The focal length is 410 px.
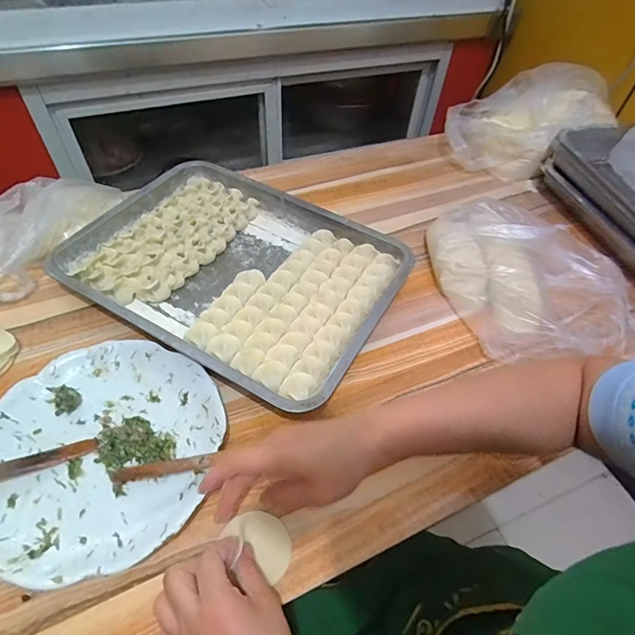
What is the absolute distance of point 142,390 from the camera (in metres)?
0.422

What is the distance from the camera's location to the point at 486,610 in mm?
371

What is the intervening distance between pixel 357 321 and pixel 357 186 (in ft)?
1.041

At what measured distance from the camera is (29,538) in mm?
330

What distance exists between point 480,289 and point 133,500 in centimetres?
44.1

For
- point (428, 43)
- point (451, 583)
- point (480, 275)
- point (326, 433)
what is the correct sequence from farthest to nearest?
point (428, 43)
point (480, 275)
point (451, 583)
point (326, 433)

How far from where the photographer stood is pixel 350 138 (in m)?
1.225

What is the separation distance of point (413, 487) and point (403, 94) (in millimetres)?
1052

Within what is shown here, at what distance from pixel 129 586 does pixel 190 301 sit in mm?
301

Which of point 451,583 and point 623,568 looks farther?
point 451,583

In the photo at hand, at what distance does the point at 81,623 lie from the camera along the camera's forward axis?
12.24 inches

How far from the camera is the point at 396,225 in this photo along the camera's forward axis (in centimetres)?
65.7

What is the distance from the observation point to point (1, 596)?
0.322m

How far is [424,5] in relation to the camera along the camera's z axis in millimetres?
1049

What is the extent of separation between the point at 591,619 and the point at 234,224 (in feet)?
1.778

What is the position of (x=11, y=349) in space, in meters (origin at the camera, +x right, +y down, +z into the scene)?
(-0.333, 0.035, 0.444)

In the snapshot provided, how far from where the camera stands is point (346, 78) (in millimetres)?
1065

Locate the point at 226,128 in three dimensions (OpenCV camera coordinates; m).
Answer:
(-0.240, -0.502, 1.084)

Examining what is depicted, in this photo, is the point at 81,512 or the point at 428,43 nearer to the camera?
the point at 81,512

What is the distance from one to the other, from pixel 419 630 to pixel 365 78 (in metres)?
1.137

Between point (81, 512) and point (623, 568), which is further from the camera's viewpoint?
point (81, 512)

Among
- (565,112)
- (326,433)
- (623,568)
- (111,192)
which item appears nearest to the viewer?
(623,568)

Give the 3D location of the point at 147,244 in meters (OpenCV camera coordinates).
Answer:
(-0.224, -0.097, 0.538)
